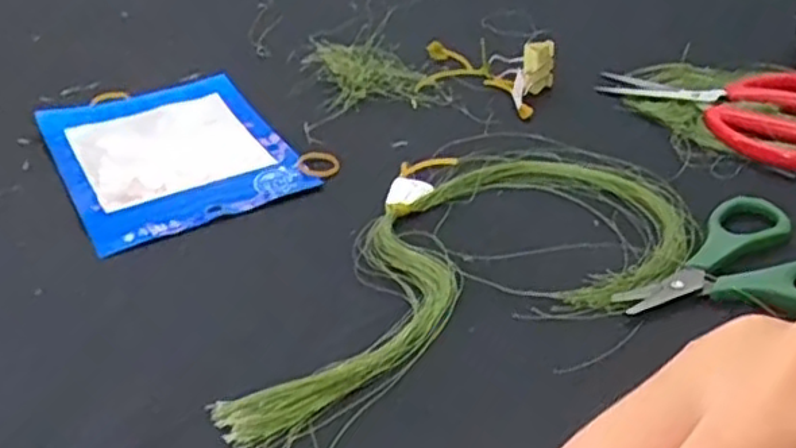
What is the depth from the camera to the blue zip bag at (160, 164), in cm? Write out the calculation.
Edges: (71, 202), (281, 136)
Physical size across the view ≈ 10.9 cm
Size in pixels = √((281 - 71)² + (202 - 136)²) = 220 px
Focal length ≈ 800 px
Depth = focal length · physical size / size in pixels = 800 · 10.9 / 220 = 39.6 cm
